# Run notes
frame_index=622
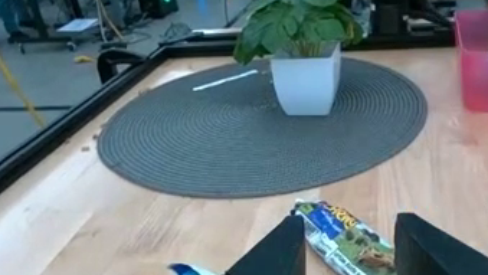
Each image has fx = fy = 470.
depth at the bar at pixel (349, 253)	0.300 metres.
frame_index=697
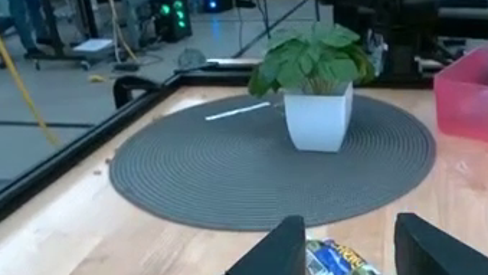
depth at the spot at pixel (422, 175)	0.451 metres.
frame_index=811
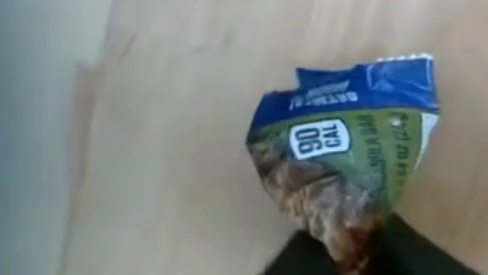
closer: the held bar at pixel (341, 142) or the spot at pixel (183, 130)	The held bar at pixel (341, 142).
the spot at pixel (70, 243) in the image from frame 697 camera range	0.416 metres.
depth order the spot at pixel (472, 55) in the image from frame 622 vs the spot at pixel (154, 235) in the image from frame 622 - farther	The spot at pixel (472, 55) in the image from frame 622.
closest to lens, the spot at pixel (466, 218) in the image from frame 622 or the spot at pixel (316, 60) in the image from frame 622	The spot at pixel (466, 218) in the image from frame 622.
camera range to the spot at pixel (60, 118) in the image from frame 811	0.129 metres.
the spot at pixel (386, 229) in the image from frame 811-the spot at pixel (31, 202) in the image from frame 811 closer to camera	The spot at pixel (386, 229) in the image from frame 811.
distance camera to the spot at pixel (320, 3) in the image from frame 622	0.466 metres.
